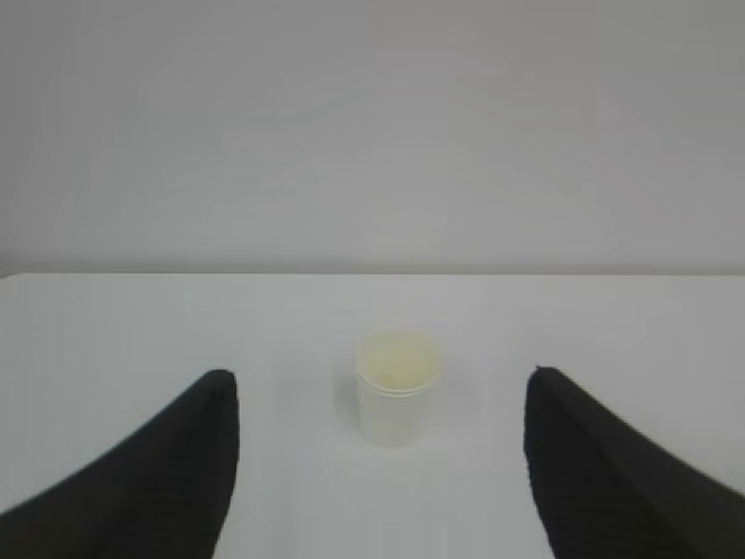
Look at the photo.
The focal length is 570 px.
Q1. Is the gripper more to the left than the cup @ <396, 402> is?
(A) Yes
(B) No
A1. A

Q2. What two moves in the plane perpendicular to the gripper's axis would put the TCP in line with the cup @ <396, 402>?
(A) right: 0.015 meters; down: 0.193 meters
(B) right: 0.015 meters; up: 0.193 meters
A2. A

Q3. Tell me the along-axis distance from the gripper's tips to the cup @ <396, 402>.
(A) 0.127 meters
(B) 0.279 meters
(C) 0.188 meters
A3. B

